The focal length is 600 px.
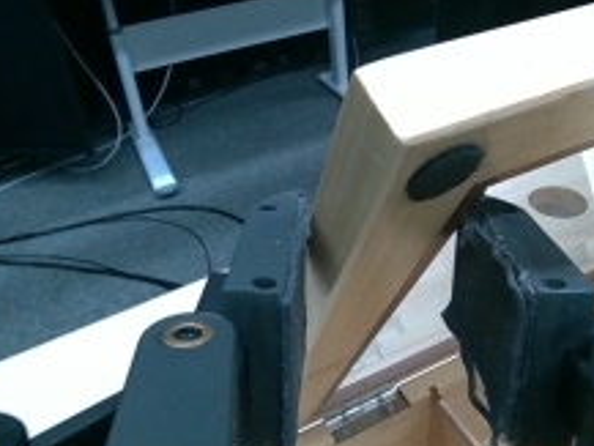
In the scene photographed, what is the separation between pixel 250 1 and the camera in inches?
77.48

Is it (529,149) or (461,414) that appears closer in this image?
(529,149)

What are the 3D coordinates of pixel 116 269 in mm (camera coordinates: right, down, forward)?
(-441, 114, 1488)

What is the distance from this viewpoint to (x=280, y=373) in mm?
79

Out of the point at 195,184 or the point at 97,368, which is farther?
the point at 195,184

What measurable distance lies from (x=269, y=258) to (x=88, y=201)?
5.841ft

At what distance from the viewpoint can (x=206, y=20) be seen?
1.929 metres

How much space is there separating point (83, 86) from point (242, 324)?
2016mm

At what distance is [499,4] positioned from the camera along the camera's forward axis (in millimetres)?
1669

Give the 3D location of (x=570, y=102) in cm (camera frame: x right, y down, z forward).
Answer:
(3.8, -1.7, 8.1)

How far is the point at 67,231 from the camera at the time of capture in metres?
1.641

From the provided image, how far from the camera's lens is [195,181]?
179.6 cm

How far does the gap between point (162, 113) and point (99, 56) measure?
0.353 metres

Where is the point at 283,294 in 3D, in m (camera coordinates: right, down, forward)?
(-0.002, 0.009, 0.077)

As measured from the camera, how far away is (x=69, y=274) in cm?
148.7

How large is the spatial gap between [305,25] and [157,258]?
1049mm

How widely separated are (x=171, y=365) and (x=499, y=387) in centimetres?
4.6

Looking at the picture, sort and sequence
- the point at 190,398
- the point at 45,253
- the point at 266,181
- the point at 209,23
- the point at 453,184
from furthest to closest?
the point at 209,23
the point at 266,181
the point at 45,253
the point at 453,184
the point at 190,398

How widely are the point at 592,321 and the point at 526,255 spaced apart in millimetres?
13

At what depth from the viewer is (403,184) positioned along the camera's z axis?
8.1 cm

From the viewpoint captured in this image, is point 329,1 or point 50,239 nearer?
point 50,239

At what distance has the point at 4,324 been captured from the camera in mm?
1364

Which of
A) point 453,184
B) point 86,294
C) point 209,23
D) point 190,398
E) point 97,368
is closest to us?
point 190,398
